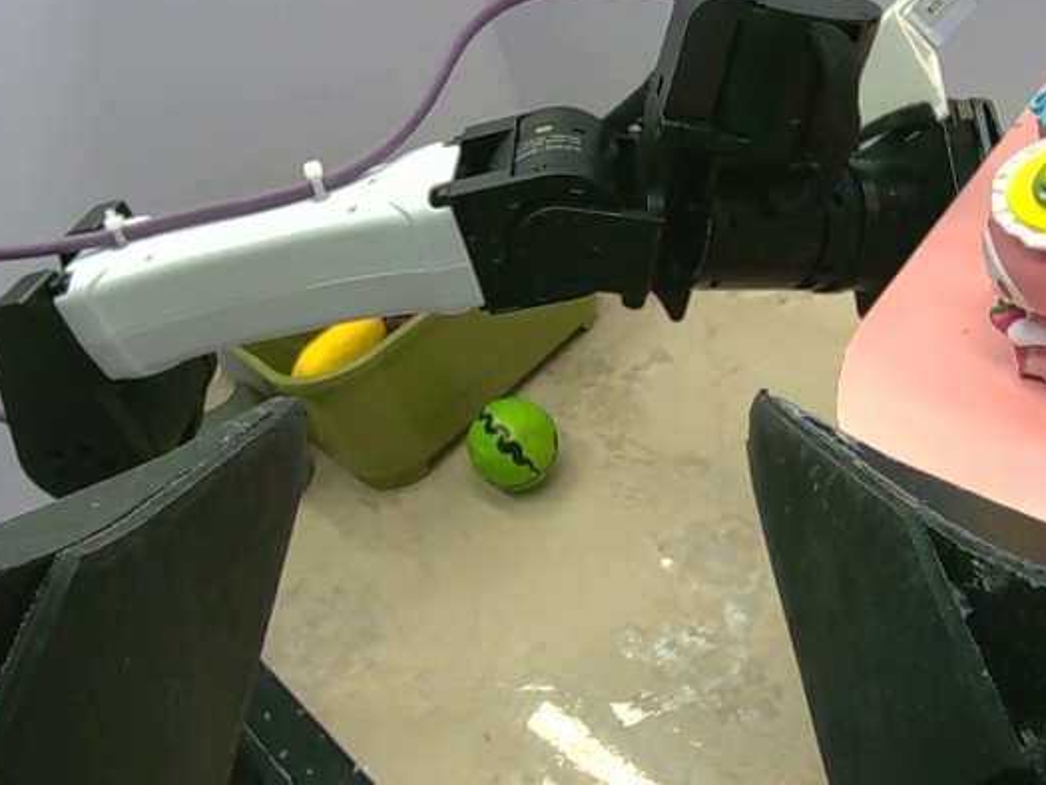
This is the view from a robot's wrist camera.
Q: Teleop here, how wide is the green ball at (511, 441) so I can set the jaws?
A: roughly 7.9cm
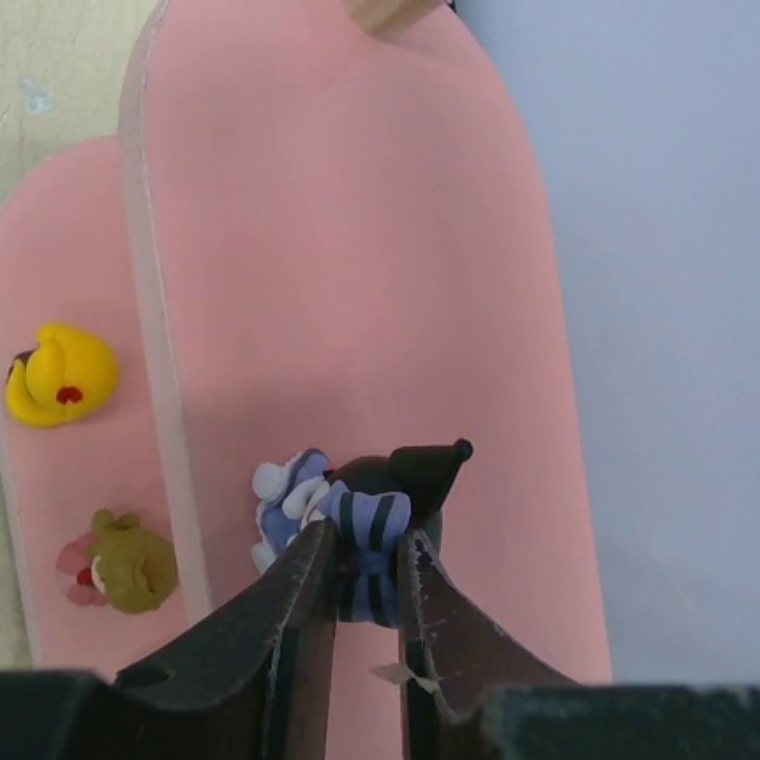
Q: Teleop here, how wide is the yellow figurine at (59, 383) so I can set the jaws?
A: roughly 3.1cm
